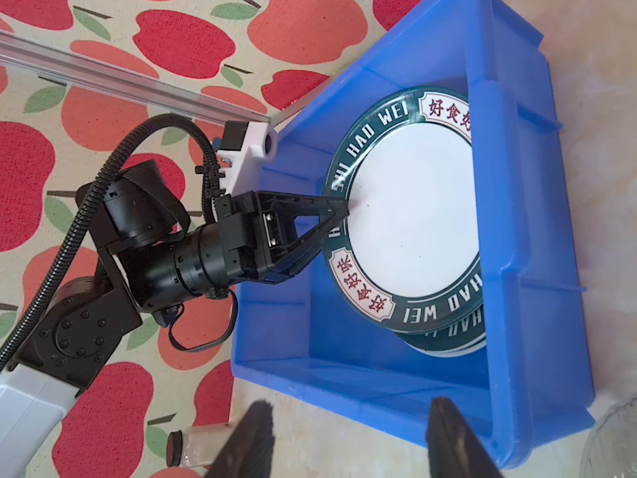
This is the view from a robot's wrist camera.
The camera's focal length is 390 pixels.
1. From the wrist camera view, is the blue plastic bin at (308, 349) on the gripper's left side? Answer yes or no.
yes
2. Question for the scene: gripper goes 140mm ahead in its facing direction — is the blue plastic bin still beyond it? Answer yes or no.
yes
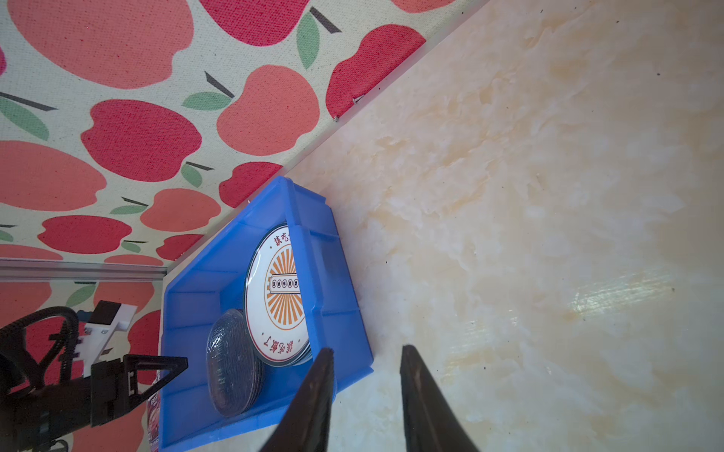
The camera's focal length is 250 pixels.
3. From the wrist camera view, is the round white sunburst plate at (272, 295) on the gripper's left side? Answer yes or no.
yes
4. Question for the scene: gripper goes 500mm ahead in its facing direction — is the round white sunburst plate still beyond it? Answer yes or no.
no
